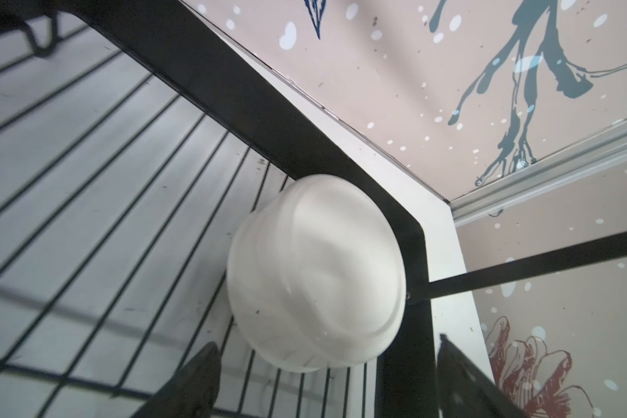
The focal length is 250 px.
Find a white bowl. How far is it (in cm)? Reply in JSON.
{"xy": [314, 271], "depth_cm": 12.2}
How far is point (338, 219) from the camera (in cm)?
14.5
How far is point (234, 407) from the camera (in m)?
0.133
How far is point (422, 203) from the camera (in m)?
0.418
